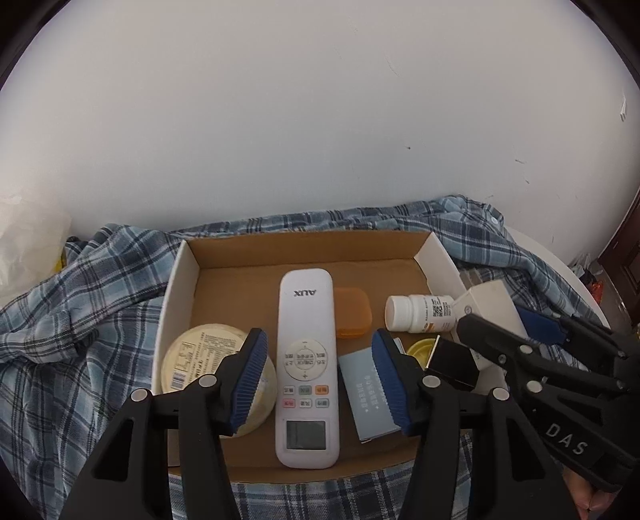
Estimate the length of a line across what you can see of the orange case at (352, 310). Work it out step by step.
True span ≈ 4.3 cm
Edges: (351, 287), (355, 339)
Apparent span = √((355 - 351)² + (339 - 287)²) = 52 px
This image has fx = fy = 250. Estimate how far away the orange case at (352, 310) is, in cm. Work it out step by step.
Depth = focal length × true span / apparent span = 250 × 4.3 / 52 = 20.7 cm
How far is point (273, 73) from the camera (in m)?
0.165
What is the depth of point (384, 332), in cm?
11.0
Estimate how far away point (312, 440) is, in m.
0.124
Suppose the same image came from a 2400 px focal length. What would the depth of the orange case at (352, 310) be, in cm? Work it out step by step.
Depth = focal length × true span / apparent span = 2400 × 4.3 / 52 = 198.5 cm
